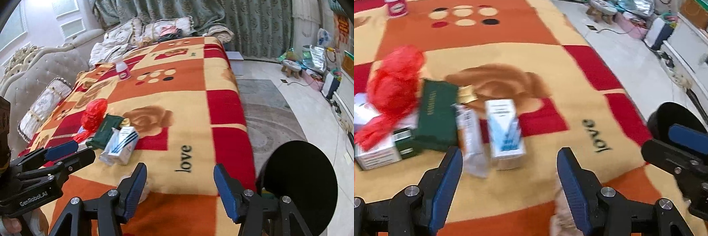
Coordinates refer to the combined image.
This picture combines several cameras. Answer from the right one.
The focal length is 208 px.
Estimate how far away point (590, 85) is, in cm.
30.6
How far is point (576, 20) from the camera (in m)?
1.62
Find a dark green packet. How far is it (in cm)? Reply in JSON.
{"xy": [438, 114], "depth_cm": 21.1}
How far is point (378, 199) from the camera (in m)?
0.16
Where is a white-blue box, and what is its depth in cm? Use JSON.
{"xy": [506, 133], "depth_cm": 19.9}
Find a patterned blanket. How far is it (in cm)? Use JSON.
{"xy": [512, 34], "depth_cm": 37.4}
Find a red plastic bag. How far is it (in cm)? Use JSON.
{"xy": [396, 81], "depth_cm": 18.5}
